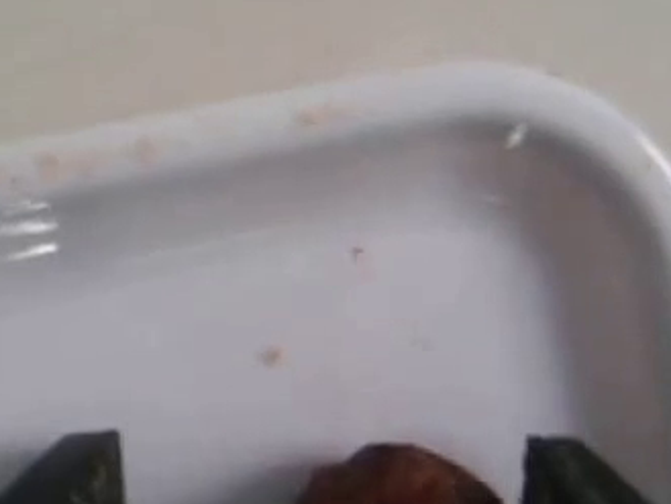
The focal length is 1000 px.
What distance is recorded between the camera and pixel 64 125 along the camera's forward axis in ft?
0.407

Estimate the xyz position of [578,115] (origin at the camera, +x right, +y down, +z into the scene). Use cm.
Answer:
(3.0, -1.7, 12.4)

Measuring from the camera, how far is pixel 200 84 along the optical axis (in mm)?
125

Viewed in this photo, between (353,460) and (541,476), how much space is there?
2.4cm

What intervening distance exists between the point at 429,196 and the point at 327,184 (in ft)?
0.043

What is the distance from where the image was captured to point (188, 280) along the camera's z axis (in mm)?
125

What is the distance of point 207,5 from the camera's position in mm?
125

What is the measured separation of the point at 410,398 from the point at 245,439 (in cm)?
2.2

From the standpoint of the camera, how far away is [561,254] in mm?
128

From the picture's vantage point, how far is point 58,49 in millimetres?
124

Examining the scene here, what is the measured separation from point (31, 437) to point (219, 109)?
0.153 ft

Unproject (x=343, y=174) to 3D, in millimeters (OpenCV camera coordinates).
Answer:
(1, -10, 125)

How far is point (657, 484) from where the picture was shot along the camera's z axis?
0.130 m

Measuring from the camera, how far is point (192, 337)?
0.125 metres

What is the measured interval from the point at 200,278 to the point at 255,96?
0.024 m

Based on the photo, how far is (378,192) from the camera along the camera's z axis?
4.95 inches

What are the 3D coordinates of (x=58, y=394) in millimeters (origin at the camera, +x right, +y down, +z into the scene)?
(-34, 18, 124)

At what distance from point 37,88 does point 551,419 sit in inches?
3.04
